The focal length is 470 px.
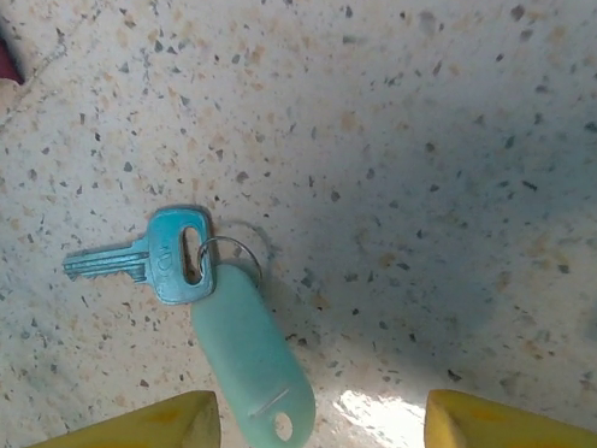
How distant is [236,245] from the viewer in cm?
11.9

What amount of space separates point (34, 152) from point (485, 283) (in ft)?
0.43

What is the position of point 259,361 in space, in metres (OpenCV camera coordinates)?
(-0.009, 0.033, 0.111)

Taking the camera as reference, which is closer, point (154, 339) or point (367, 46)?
point (367, 46)

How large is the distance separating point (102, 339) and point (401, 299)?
0.09m

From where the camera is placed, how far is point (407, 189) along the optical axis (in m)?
0.10

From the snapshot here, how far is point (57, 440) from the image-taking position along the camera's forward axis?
72mm

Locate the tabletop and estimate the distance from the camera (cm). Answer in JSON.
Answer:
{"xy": [470, 127], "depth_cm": 9.6}

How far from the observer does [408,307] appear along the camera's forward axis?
4.11 inches

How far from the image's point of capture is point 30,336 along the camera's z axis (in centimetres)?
15.2

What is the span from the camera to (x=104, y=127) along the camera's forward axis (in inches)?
5.16

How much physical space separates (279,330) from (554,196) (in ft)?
0.23

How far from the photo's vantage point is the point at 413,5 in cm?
9.7

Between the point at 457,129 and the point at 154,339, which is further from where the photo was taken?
the point at 154,339

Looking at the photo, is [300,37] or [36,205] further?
[36,205]

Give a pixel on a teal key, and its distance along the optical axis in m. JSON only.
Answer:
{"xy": [175, 255], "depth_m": 0.122}

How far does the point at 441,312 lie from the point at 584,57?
0.06 meters

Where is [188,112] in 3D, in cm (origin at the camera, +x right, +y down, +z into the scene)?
(-2.8, -2.8, 12.0)

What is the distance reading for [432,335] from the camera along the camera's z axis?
0.338ft
